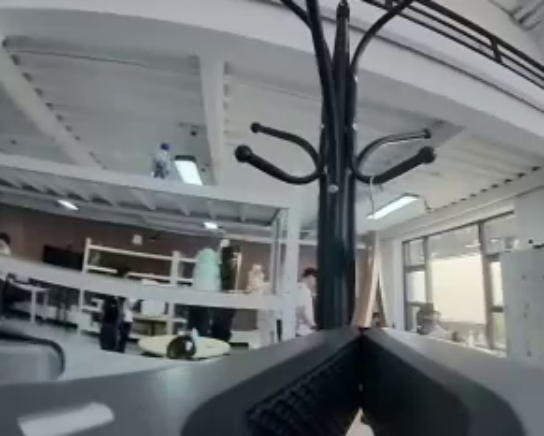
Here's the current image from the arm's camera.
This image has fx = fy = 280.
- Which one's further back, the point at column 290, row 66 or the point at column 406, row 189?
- the point at column 406, row 189
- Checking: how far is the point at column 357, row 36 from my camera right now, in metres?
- 1.32 m
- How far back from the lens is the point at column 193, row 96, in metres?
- 2.25 m
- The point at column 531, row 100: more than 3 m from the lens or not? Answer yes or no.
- no
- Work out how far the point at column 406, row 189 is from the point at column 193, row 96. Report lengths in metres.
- 2.68 m
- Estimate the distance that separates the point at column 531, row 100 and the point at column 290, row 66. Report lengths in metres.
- 1.82 m
